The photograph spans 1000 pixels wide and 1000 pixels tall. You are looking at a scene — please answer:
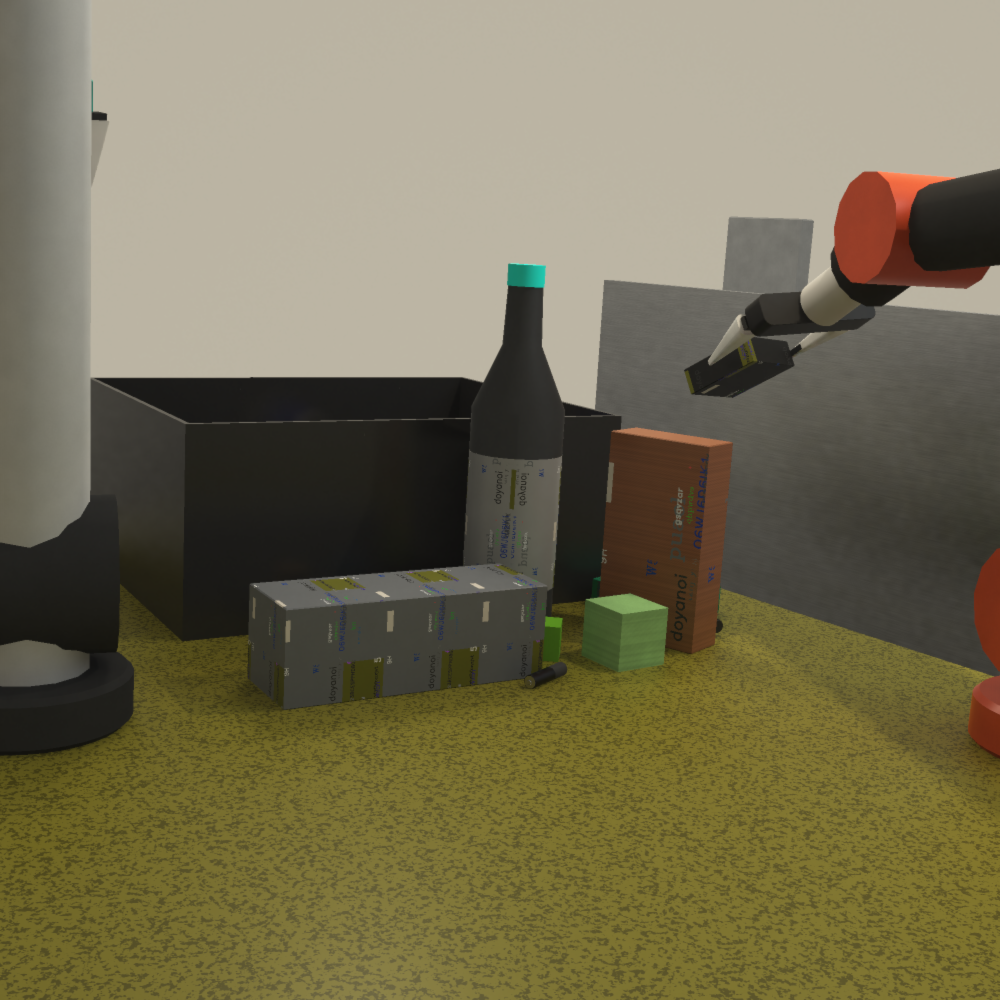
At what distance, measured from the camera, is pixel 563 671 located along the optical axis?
101.9 cm

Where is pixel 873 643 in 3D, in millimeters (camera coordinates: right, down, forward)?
(318, 122, 1162)

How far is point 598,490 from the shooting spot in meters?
1.228

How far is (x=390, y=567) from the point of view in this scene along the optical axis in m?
1.136

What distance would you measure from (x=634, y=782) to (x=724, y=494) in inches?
13.22

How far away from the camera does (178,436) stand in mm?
1041

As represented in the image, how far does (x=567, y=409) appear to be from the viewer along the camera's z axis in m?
1.293

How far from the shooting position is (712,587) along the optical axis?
43.67 inches

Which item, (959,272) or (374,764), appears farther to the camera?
(959,272)

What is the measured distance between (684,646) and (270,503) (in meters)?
0.351

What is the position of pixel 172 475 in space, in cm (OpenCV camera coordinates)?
(-25.4, -1.9, 105.9)

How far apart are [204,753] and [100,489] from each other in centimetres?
48.7

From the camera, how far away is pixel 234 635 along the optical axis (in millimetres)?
1077

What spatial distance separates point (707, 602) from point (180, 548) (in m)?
0.421

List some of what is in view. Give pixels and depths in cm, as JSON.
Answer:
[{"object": "block", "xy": [624, 632], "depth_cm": 103.9}, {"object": "battery", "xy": [545, 675], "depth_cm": 100.0}]

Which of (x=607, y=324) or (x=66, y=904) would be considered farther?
(x=607, y=324)

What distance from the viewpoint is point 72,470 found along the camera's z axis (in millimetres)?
824

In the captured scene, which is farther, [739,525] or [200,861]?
[739,525]
